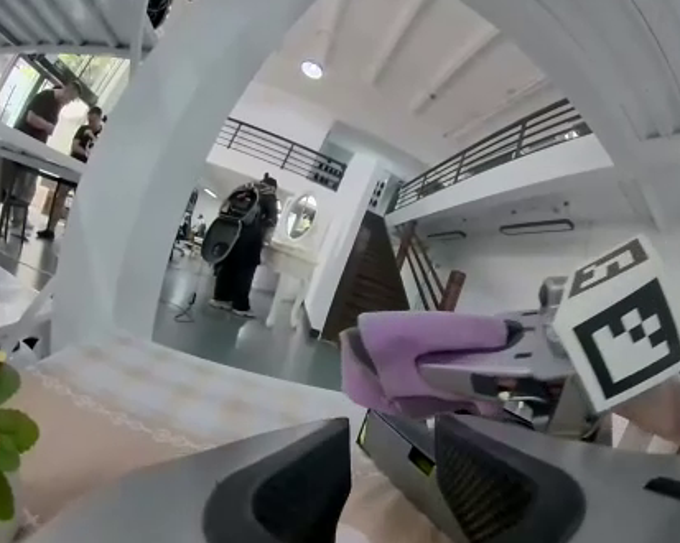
- estimated 3D distance, the surface at 470,208 to the surface at 450,165: 1.3m
- estimated 3D distance, the surface at 284,280 to the surface at 387,232: 3.4m
- estimated 3D distance, the surface at 316,502 to the surface at 379,454: 0.2m
- sensor-to-surface at 470,208 distance: 3.3m
